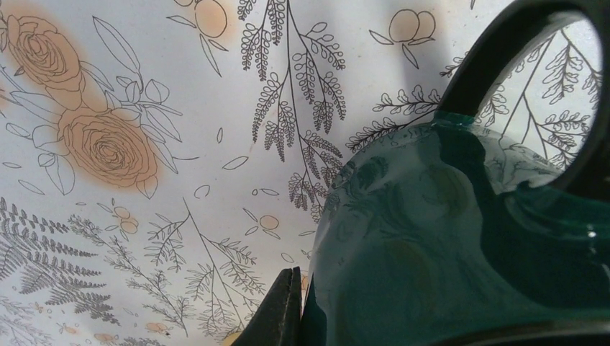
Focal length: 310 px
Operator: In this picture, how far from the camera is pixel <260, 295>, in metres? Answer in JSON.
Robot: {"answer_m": 0.184}
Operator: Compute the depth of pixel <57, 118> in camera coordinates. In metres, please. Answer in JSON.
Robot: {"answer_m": 0.128}
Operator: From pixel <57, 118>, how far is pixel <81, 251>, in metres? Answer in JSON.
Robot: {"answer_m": 0.092}
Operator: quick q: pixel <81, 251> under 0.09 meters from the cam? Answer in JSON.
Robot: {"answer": false}
